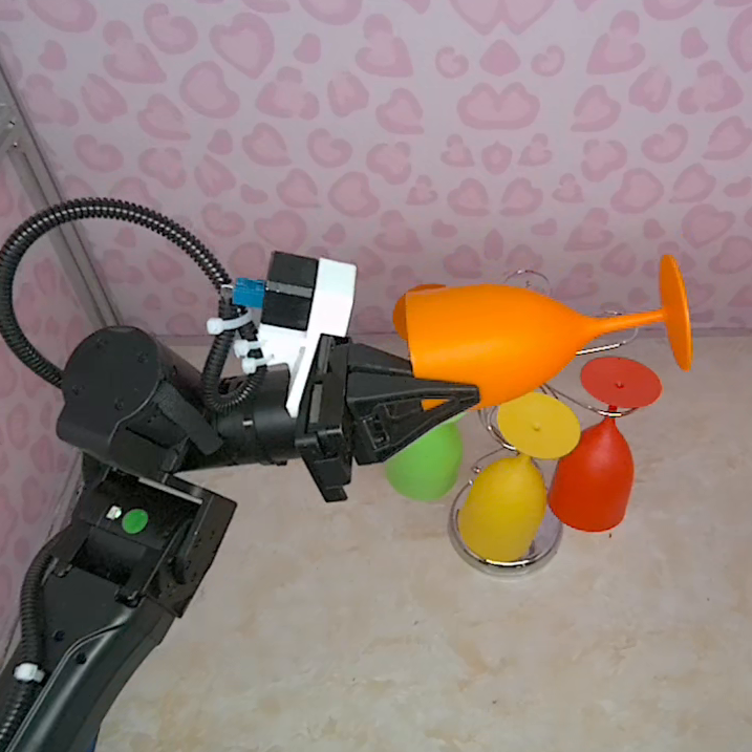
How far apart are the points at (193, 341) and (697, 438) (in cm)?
78.2
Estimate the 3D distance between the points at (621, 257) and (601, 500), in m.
0.480
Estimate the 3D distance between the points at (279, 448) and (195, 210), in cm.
72.5
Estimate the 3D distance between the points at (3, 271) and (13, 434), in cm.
70.3
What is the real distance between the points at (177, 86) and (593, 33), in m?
0.501
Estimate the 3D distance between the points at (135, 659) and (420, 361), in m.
0.239
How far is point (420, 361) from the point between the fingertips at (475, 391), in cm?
4.2
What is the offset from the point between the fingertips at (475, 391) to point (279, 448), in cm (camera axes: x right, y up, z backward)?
-11.9, -3.4, 0.8
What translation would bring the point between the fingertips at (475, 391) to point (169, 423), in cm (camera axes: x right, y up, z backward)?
-16.2, -1.8, 7.3
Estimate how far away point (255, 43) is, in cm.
91.5
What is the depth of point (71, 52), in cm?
91.9
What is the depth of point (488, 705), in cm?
87.2
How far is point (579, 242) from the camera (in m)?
1.126
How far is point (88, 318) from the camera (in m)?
1.181
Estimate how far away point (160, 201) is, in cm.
107.7
